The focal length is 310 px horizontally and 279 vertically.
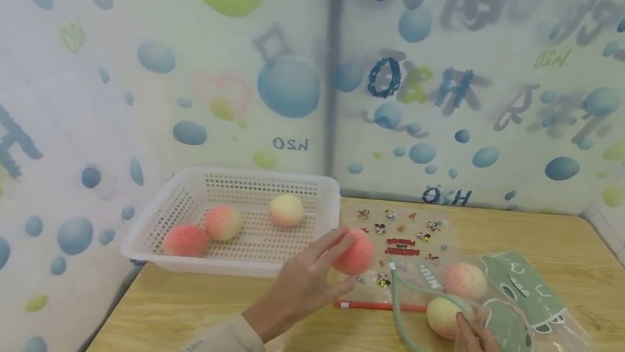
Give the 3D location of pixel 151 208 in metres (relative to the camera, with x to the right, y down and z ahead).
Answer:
(-0.294, 0.068, 0.611)

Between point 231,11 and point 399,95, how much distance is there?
33.4cm

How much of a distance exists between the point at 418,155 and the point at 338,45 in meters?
0.31

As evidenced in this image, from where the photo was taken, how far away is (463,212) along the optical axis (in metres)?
0.74

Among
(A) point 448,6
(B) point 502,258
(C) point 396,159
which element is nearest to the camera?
(A) point 448,6

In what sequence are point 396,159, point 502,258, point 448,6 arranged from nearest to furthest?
point 448,6 < point 502,258 < point 396,159

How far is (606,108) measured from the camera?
1.827 ft

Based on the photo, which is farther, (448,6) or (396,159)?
(396,159)

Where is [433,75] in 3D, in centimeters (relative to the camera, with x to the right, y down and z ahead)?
(23.0, -21.2, 57.8)

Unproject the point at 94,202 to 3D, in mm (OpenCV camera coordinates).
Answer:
(-331, 46, 519)

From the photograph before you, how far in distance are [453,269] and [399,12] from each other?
1.679 feet

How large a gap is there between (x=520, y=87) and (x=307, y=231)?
21.46 inches

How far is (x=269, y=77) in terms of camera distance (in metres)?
0.61

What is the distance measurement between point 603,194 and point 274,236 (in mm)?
789

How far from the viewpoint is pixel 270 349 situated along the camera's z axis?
471mm

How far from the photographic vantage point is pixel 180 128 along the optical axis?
28.17 inches

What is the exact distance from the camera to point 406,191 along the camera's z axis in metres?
0.76

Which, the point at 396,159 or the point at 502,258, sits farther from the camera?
the point at 396,159

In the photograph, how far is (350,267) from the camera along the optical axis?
0.43 m

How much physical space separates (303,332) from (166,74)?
563 millimetres

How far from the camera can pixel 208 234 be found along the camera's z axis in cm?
62.6

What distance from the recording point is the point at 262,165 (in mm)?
755

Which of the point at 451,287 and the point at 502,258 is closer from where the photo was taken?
the point at 451,287
